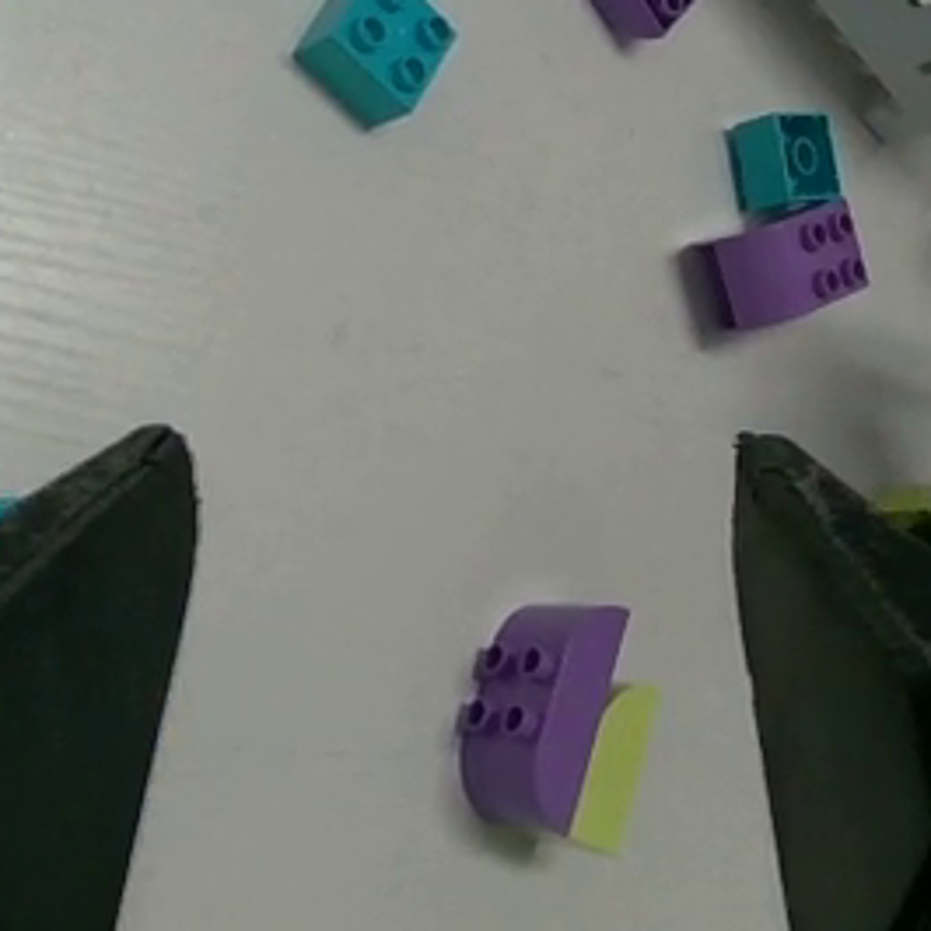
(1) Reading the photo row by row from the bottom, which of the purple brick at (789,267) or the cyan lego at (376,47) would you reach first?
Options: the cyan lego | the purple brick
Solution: the purple brick
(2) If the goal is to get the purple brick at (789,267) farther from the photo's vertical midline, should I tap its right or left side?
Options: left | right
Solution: left
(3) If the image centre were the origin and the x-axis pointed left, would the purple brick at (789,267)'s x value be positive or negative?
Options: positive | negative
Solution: negative
